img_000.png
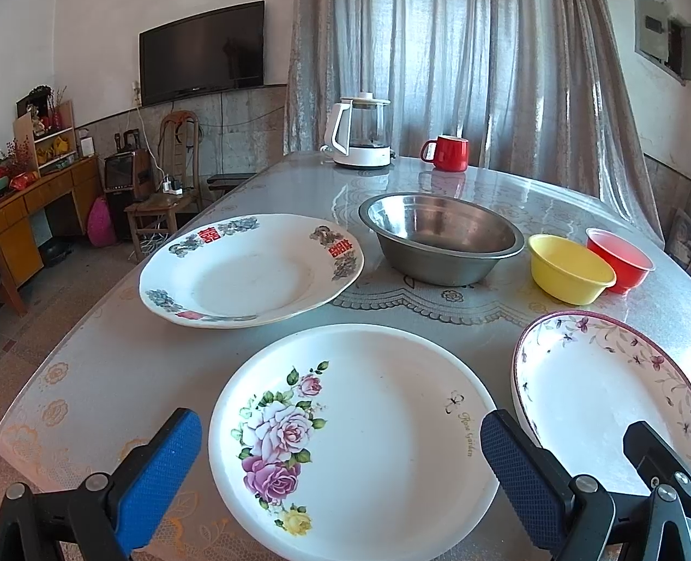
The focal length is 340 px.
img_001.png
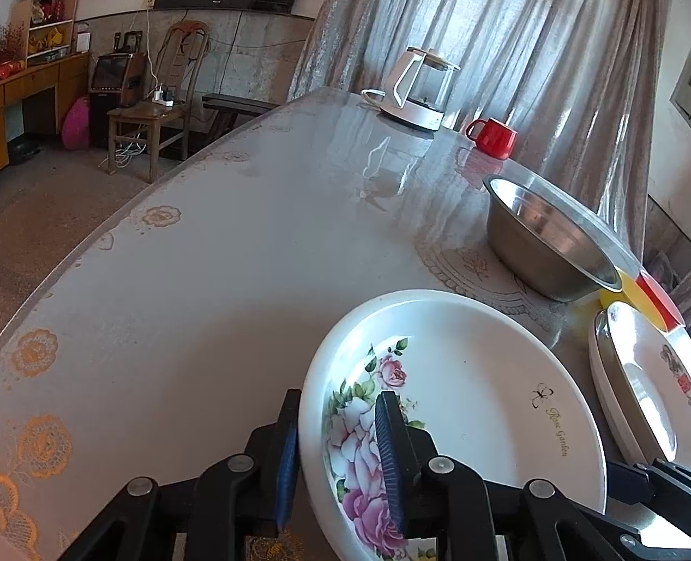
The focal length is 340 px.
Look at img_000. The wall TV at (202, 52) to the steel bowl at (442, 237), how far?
2242 mm.
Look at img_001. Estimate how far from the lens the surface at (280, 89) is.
1777 mm.
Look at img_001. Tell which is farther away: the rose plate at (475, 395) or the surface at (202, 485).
The rose plate at (475, 395).
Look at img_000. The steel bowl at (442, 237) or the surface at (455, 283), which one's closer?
The surface at (455, 283).
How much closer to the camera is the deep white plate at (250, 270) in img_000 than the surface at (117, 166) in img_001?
1357 mm.
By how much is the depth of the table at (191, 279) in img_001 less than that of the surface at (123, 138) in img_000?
1874 mm.
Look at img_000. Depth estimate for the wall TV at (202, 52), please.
1688 mm.
